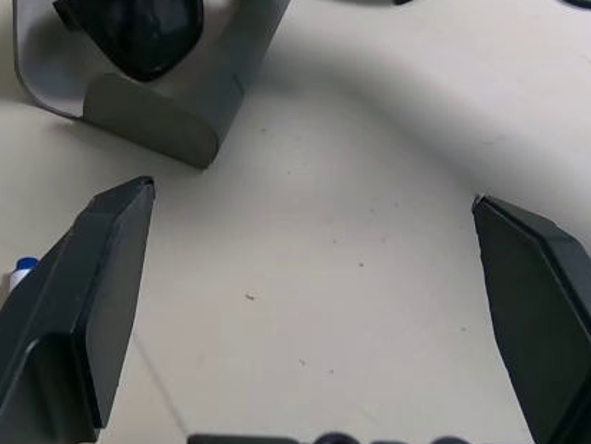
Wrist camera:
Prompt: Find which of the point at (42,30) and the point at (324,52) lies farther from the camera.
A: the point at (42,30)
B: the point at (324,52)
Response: B

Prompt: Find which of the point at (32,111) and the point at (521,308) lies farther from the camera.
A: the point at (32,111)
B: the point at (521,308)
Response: A

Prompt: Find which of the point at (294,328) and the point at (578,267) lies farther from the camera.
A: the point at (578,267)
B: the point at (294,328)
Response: B

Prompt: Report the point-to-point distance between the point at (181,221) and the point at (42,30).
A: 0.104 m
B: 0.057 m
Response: A

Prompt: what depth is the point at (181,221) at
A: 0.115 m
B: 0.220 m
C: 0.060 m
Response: B

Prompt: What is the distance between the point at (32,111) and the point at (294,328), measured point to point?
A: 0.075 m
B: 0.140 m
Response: B

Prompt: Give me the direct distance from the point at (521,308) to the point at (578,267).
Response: 0.014 m

